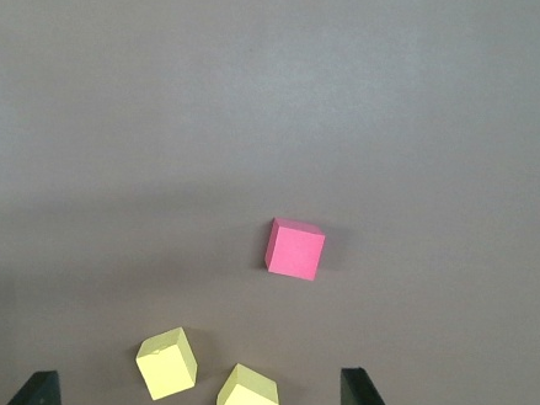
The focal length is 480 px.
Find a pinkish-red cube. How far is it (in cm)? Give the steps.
Location: (294, 250)
Edge pixels: (268, 243), (320, 254)
Size in pixels = √((320 − 268)² + (254 − 243)²) = 53 px
Actual size ≈ 6.6 cm
Depth = focal length × actual size / size in pixels = 480 × 6.6 / 53 = 59.8 cm
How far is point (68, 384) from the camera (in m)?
0.685
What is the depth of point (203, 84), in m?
0.619
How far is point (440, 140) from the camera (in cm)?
62.9
